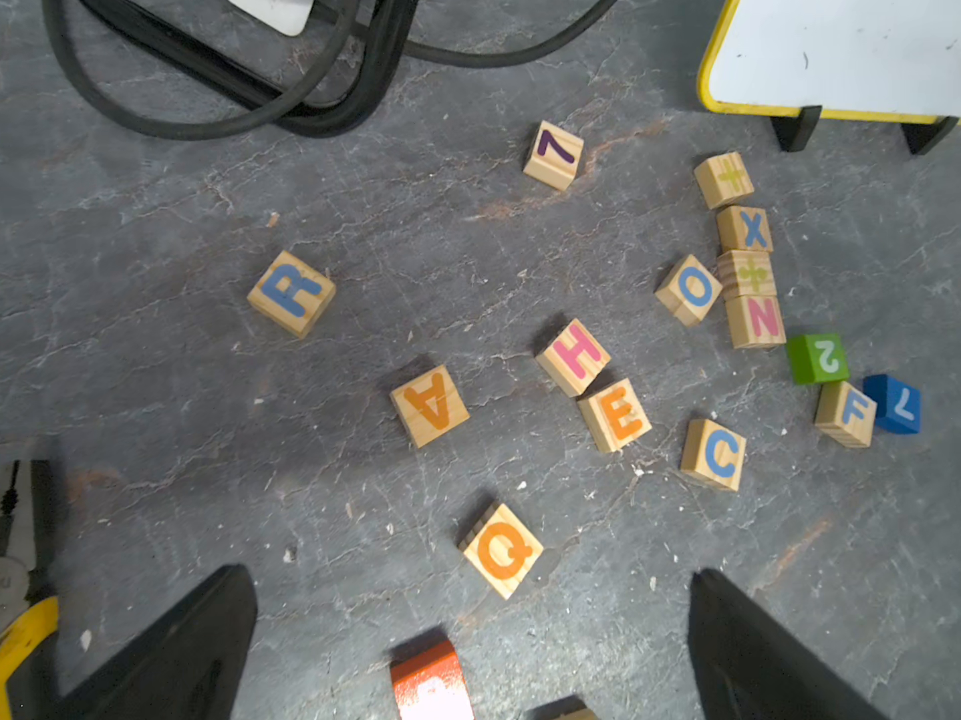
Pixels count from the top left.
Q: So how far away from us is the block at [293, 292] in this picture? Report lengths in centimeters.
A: 22 cm
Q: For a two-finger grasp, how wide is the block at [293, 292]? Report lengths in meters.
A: 0.03 m
